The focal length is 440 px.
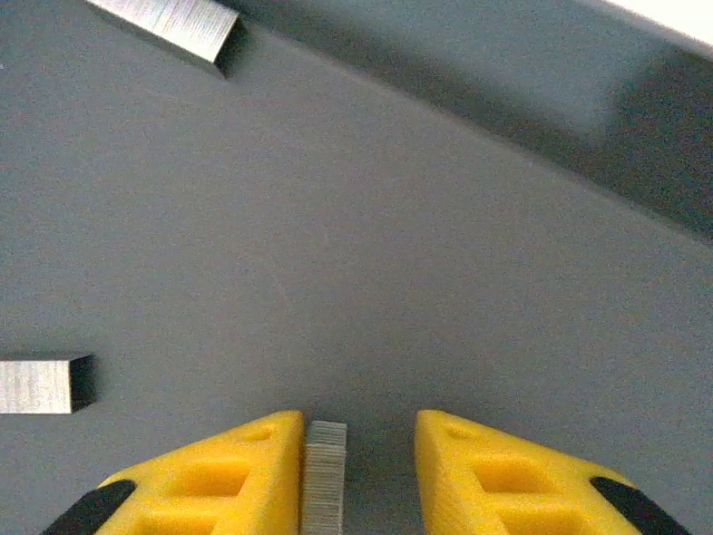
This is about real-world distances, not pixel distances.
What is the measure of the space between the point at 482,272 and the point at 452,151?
0.090 feet

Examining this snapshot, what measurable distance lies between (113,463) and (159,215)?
0.200ft

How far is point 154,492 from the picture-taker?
61 millimetres

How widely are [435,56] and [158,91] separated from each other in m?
0.065

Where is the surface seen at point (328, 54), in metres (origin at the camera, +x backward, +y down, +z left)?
(-0.098, -0.048, 0.005)

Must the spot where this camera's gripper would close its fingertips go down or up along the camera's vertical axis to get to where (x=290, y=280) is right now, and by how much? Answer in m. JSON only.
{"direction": "up", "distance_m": 0.032}

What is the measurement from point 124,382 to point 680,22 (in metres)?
0.148

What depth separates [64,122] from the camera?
0.106 m

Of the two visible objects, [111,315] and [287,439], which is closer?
[287,439]

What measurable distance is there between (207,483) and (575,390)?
2.99 inches

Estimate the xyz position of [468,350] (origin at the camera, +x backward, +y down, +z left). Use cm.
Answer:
(-9.6, 1.8, -2.6)

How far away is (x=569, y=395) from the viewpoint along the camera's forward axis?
0.094m

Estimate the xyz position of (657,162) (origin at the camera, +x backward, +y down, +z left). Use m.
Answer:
(-0.078, -0.019, -0.055)

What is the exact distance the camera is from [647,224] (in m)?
0.091

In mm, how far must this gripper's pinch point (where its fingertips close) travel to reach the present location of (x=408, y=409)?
13

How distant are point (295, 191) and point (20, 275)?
7.3 centimetres

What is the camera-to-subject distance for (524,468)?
70 millimetres

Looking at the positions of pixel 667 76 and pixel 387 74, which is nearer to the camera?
pixel 667 76

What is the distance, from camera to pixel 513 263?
95 millimetres

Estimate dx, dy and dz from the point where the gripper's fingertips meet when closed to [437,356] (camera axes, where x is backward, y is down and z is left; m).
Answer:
(-0.005, -0.016, -0.018)

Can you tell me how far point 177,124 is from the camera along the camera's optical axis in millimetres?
103

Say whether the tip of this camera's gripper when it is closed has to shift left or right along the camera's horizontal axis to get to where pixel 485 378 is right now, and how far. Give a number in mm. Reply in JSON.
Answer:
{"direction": "right", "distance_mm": 28}

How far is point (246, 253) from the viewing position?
10.2 cm

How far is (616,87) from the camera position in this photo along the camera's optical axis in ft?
0.221
